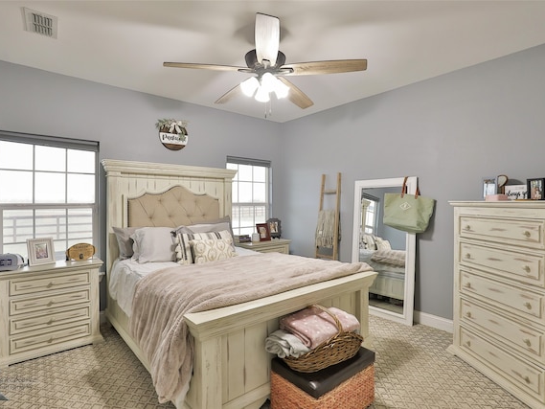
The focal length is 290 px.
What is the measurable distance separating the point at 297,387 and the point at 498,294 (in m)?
1.66

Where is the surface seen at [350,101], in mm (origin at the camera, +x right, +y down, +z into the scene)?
(1008, -1346, 3813)

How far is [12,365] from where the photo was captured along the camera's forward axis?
92.9 inches

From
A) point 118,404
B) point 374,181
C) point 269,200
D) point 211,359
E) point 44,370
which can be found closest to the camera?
point 211,359

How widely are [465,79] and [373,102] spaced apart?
99cm

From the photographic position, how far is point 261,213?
475 centimetres

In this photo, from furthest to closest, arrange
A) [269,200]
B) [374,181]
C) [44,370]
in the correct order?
1. [269,200]
2. [374,181]
3. [44,370]

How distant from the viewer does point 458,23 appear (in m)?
2.14

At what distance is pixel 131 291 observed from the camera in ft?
7.72

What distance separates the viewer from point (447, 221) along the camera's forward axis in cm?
302

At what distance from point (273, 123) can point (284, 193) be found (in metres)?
1.15

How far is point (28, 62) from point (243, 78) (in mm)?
1993

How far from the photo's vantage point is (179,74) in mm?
2949

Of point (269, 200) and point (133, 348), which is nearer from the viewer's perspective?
point (133, 348)

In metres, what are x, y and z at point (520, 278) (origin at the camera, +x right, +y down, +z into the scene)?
(1.70, 0.51, 2.02)

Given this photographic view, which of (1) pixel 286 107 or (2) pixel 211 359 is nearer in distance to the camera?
(2) pixel 211 359

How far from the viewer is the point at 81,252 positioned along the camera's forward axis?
2.79m

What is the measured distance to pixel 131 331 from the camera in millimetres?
2160

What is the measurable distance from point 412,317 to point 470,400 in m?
1.21

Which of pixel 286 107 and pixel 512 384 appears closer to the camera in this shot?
pixel 512 384

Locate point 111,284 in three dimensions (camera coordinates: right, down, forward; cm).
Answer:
(-165, 82, 298)

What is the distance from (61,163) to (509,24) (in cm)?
413

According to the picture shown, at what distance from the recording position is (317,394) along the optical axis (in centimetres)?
155
